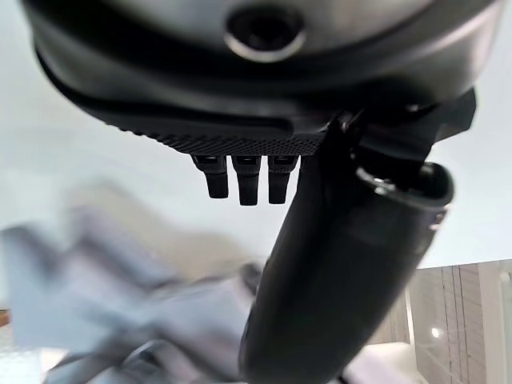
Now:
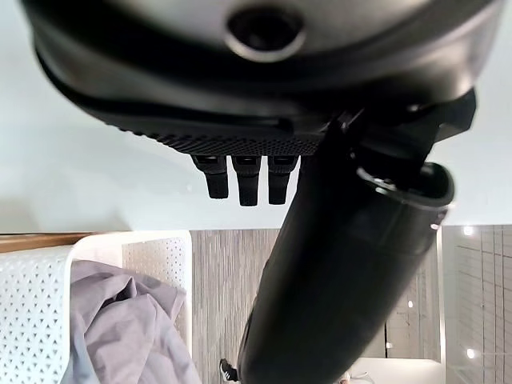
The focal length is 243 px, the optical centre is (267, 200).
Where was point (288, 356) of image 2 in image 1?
moved
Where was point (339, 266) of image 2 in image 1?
on the gripper
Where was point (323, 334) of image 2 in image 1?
on the gripper
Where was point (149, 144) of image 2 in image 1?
[121, 208]
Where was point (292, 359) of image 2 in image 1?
moved
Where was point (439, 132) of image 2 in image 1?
on the gripper
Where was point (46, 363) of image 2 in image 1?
out of view
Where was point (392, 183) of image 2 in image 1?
on the gripper
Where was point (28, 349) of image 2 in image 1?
out of view
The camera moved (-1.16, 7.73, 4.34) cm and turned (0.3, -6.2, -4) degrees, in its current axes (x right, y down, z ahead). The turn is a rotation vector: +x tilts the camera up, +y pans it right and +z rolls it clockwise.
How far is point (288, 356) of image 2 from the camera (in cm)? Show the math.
Match in image 1: it moved, so can't triangulate
Depth by eye ~ 8.9 cm
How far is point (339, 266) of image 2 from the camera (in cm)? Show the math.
Match in image 1: it moves with the camera, so can't triangulate
Depth by eye ~ 7.3 cm
